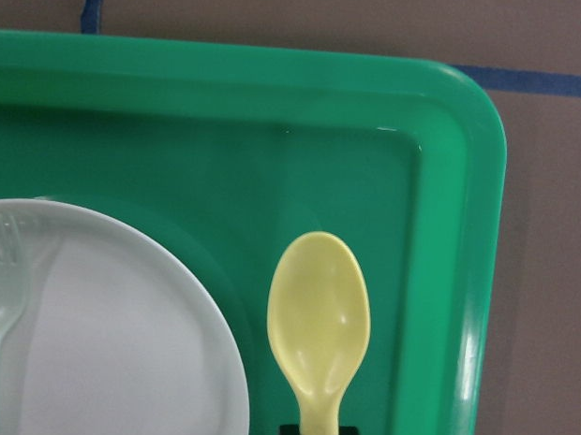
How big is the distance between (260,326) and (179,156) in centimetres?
8.9

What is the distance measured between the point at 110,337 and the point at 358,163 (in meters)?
0.141

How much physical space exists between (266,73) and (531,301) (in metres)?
0.164

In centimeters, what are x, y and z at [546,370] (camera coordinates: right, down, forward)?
(12.6, 7.6, 21.4)

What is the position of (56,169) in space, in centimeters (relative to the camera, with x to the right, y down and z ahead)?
(-10.7, -2.2, 19.9)

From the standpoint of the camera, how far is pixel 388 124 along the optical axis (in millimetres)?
196

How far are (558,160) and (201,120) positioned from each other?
0.166 m

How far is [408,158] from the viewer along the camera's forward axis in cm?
20.0

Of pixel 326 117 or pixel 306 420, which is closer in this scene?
pixel 306 420

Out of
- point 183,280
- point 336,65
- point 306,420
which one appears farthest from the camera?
point 183,280

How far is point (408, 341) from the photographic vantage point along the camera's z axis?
0.673 feet

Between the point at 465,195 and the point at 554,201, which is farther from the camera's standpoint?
the point at 554,201

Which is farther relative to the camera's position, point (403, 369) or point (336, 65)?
point (403, 369)

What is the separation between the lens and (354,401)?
211mm

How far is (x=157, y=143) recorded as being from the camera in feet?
0.650

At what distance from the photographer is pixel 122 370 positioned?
204 mm

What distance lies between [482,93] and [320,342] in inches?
4.43

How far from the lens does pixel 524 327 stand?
211 mm

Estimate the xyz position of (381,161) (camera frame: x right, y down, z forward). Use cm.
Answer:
(4.2, -2.6, 20.0)

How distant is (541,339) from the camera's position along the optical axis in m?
0.212

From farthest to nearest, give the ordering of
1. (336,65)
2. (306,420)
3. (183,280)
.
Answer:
(183,280) > (336,65) > (306,420)

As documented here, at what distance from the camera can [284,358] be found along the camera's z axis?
15.2 cm

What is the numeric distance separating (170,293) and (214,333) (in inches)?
1.07
